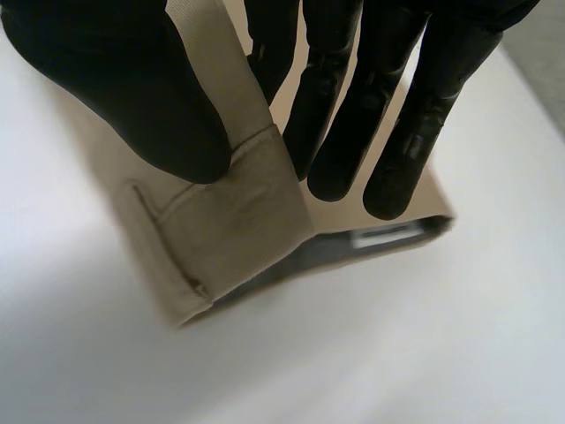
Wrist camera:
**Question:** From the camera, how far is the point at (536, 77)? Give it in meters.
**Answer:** roughly 0.575 meters

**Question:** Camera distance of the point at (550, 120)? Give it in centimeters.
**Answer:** roughly 57.7 centimeters

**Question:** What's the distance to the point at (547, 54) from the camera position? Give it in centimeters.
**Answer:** roughly 55.5 centimeters

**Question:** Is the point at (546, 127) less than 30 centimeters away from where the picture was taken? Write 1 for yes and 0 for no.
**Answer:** 0

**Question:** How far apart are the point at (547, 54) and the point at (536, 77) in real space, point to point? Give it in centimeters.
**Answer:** roughly 3.6 centimeters

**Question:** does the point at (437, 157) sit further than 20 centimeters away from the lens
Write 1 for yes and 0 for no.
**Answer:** 1

